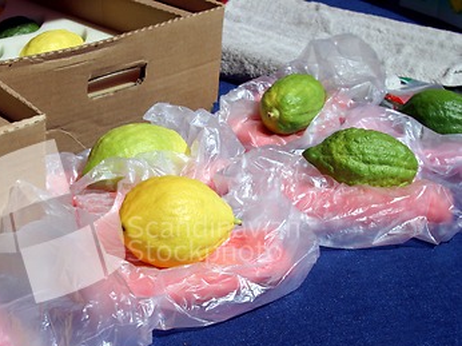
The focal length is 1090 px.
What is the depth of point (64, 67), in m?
1.05
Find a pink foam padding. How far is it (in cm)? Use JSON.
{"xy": [267, 138], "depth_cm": 114.3}
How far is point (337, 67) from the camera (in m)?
1.21
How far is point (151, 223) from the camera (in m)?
0.90
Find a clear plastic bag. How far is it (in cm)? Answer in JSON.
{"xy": [335, 76], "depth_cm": 120.7}
